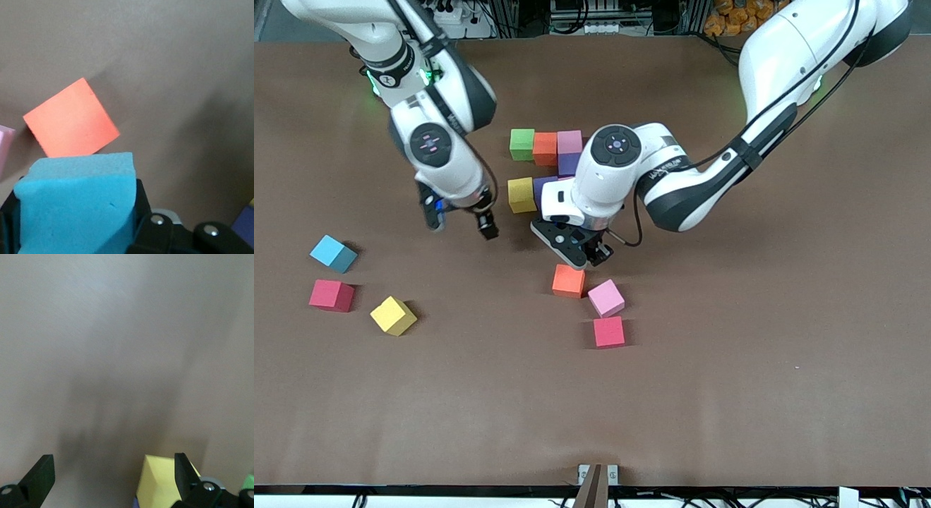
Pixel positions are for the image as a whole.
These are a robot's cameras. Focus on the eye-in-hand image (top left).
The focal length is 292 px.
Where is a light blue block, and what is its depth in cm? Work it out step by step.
Pixel: (75, 208)
Edge pixels: (19, 210), (133, 210)
Apparent size = 133 − 19 = 114 px
Real size ≈ 4.9 cm
Depth = focal length × real size / apparent size = 292 × 4.9 / 114 = 12.6 cm
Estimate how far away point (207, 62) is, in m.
0.326
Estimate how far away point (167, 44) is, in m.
0.323
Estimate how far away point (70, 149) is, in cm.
24.7
